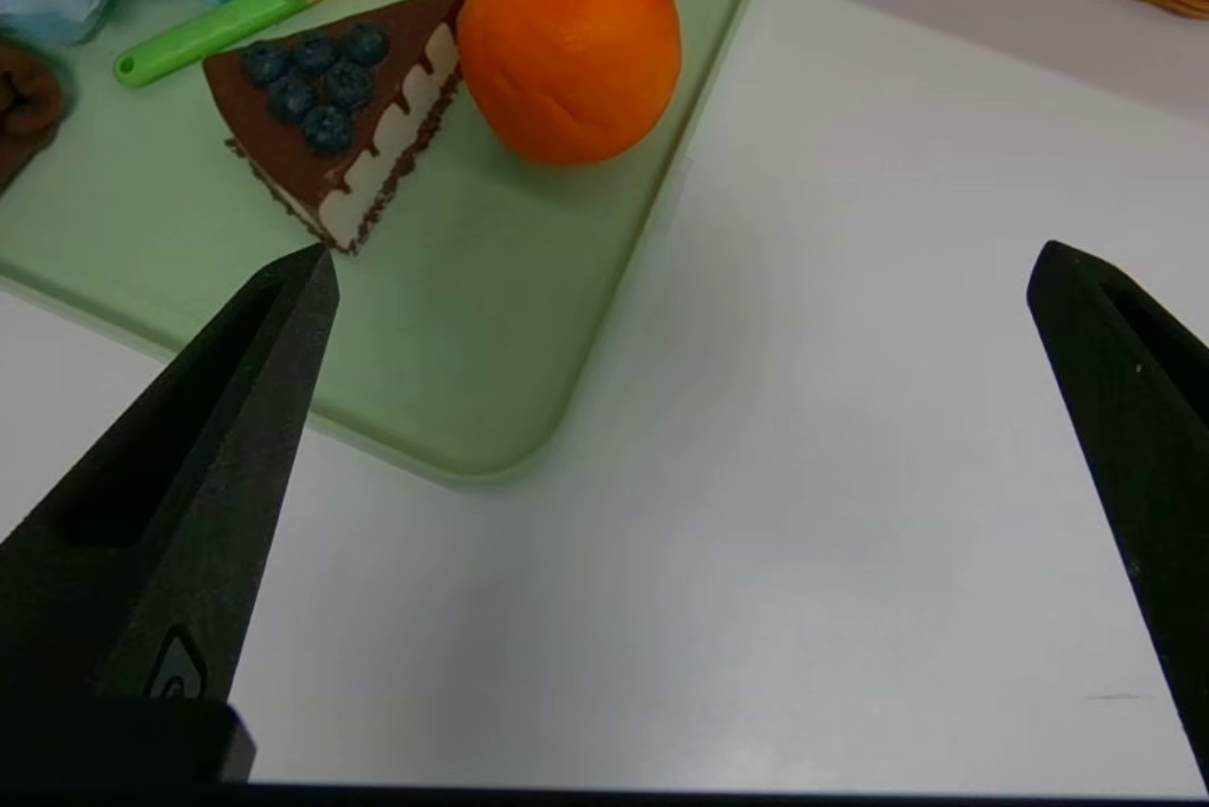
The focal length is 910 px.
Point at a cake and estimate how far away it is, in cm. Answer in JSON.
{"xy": [332, 94], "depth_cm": 28.9}
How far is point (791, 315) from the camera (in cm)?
32.2
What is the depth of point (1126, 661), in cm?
29.2
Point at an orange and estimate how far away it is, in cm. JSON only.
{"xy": [567, 17], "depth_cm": 26.7}
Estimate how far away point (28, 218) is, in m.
0.334
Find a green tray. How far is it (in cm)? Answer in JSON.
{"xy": [133, 226], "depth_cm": 33.3}
